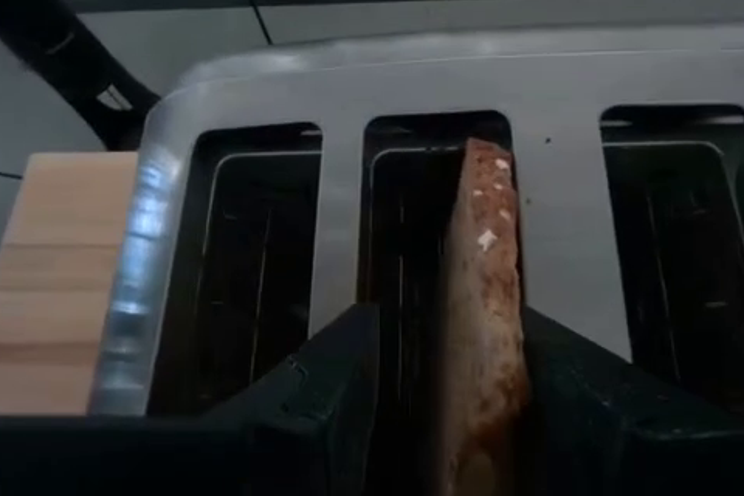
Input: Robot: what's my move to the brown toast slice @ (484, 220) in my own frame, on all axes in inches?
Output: 0.2 inches to the right, 1.1 inches up and 0.3 inches back from the fingertips.
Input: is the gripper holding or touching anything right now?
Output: It looks like it has a slice of bread between its jaws, in a toaster slot.
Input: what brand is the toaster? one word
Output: Unknown
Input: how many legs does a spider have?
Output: A spider has eight legs.
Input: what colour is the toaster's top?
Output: The top of the toaster is silver-grey.
